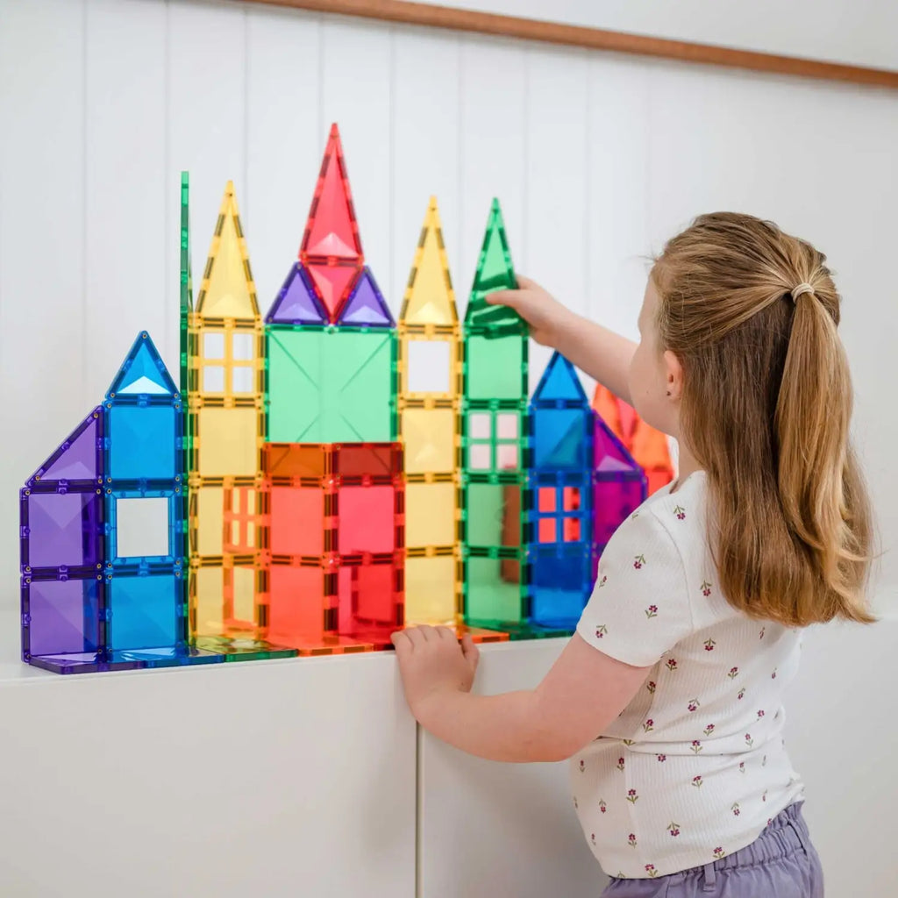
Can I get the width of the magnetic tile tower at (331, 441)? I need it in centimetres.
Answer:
12.4
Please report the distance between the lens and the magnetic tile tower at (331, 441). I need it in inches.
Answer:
59.3
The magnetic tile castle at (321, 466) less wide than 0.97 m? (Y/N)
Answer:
Y
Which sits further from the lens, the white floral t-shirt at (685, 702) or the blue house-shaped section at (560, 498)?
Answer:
blue house-shaped section
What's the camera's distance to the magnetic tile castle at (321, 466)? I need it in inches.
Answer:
58.7
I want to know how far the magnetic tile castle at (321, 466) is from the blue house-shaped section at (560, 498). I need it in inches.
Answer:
10.6
